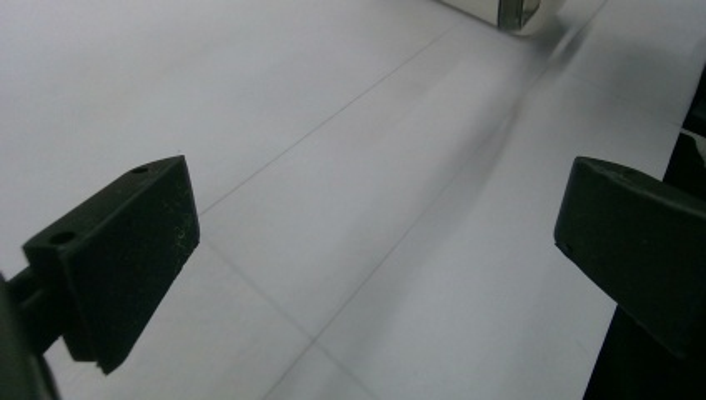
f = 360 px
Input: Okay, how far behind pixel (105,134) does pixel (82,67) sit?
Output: 3.4 cm
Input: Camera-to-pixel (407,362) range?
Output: 16.4 cm
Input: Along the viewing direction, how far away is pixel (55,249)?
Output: 5.2 cm
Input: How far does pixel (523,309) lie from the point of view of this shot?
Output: 18.2 cm
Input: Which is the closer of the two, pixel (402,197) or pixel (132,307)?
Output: pixel (132,307)
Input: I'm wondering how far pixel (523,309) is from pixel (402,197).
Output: 8.7 cm
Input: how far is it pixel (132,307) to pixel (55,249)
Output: 1.9 cm
